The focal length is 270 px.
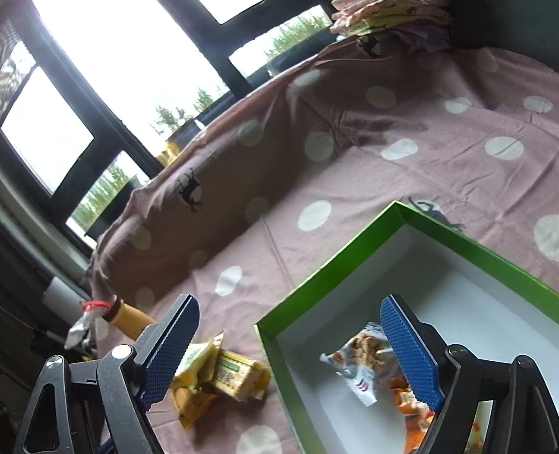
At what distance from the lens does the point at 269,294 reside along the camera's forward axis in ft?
1.301

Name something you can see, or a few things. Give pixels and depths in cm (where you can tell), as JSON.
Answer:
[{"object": "dark sofa", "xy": [552, 3]}, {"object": "white snack packet", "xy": [358, 365], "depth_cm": 19.4}, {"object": "orange packet", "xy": [412, 421], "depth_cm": 14.0}, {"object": "box", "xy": [336, 262], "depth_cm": 26.6}, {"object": "yellow packets", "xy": [211, 378], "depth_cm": 30.0}]

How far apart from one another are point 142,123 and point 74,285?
3.000 ft

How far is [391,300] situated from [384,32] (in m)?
0.687

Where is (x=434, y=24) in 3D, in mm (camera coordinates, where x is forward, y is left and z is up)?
(453, -399, 532)

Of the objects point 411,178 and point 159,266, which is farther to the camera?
point 159,266

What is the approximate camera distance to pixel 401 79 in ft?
1.678

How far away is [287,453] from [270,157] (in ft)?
1.827

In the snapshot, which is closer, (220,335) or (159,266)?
(220,335)

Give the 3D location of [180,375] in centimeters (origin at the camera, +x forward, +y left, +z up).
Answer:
(28.6, 12.9, -18.9)

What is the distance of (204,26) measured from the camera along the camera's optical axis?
36.57 inches

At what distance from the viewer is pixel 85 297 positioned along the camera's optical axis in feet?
3.498

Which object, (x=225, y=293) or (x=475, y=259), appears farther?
(x=225, y=293)

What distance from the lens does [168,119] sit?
1.182 metres

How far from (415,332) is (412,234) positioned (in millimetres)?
221

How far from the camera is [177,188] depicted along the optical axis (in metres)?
0.623

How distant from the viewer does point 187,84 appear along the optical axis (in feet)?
3.688

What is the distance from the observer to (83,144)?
3.314 feet
